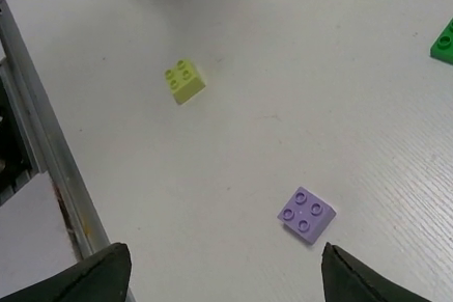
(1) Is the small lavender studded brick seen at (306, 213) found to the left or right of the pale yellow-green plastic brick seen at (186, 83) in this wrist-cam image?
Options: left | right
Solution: right
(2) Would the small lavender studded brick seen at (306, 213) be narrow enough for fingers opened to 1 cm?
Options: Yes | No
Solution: No
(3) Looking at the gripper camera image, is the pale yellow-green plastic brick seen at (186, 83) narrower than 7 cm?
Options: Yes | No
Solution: Yes
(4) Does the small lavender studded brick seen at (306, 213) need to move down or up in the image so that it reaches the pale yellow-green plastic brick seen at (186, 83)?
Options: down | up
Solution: up
